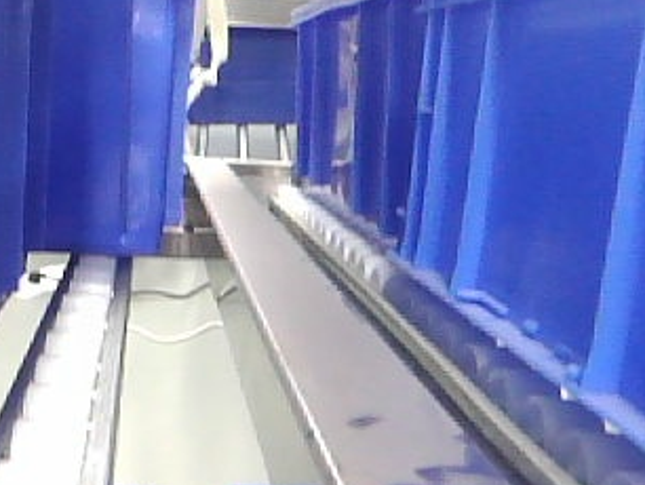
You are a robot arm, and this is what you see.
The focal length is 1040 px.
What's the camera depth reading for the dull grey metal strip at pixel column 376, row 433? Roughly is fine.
About 33 centimetres.
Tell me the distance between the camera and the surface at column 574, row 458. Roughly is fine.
Estimated at 33 centimetres.
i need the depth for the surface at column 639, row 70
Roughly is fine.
About 32 centimetres.
